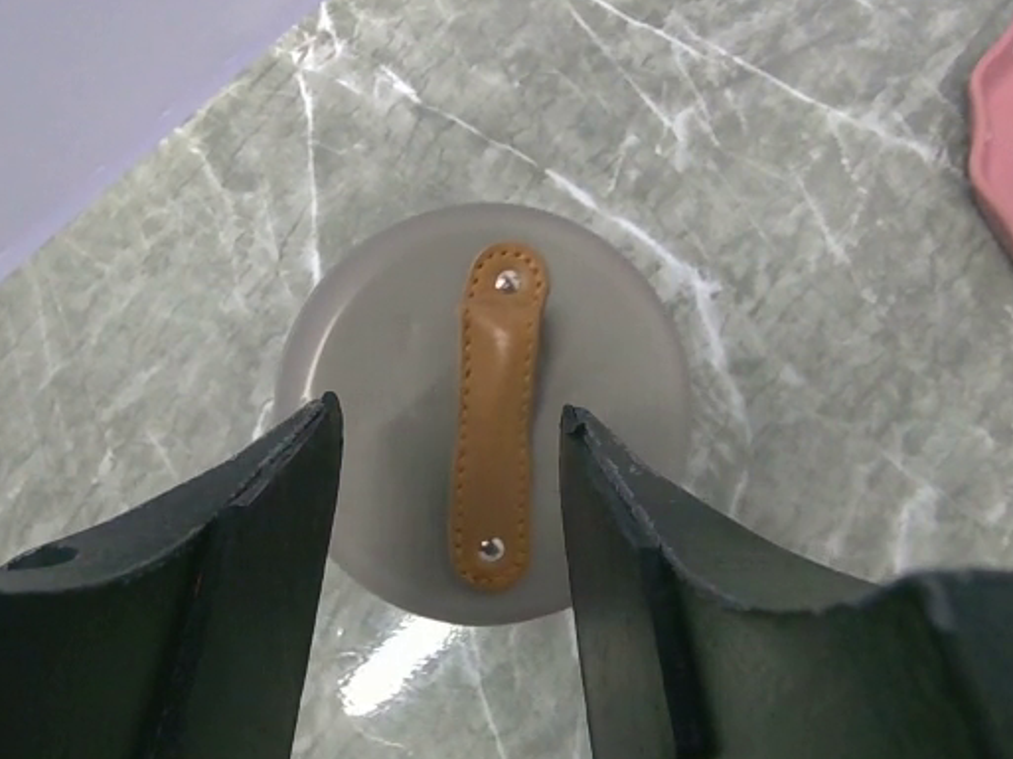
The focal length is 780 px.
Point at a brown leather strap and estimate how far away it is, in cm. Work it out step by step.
Location: (506, 295)
Edge pixels: (485, 590), (509, 244)
Span in pixels = √((509 − 485)² + (590 − 244)²) = 347 px
Actual span ≈ 8.3 cm
Depth = focal length × actual span / span in pixels = 780 × 8.3 / 347 = 18.7 cm
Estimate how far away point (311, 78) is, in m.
0.422
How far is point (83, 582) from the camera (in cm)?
6.4
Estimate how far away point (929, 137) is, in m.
0.373
